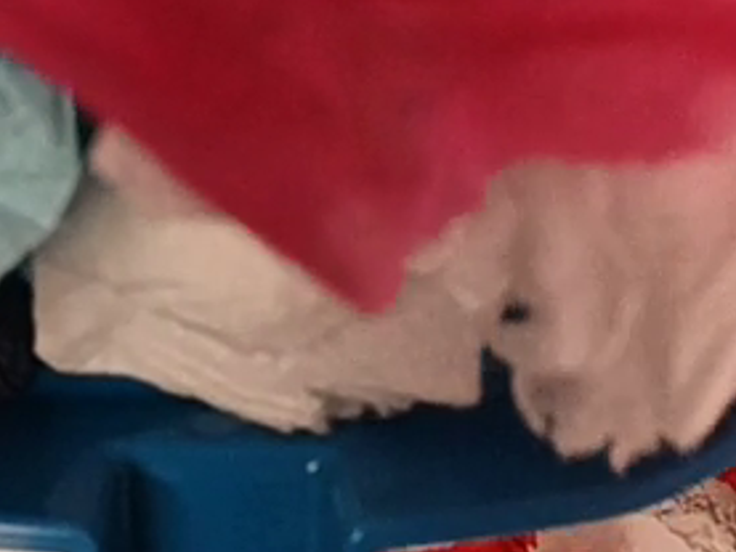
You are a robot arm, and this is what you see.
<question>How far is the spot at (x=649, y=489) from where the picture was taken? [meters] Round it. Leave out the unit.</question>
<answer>0.07</answer>
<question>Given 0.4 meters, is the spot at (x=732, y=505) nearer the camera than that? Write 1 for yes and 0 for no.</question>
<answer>1</answer>
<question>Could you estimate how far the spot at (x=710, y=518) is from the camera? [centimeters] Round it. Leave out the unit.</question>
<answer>30</answer>
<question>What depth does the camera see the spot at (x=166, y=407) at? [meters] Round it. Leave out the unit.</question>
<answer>0.08</answer>
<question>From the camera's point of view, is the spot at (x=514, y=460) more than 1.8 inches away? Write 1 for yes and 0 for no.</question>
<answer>1</answer>
